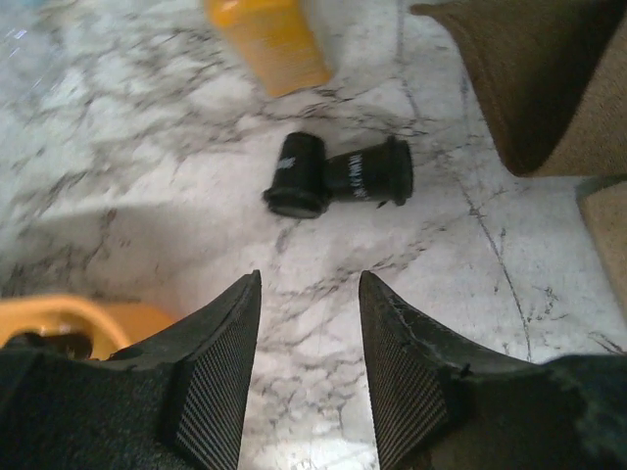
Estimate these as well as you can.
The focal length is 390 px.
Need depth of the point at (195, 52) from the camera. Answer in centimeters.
25.0 cm
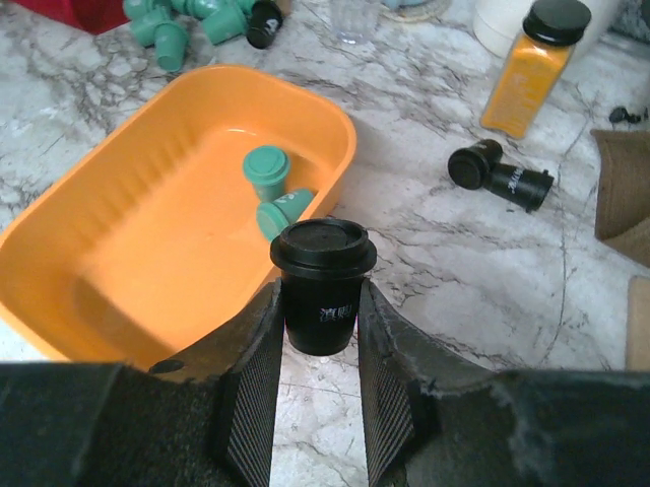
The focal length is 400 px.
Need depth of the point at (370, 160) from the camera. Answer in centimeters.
35.7 cm
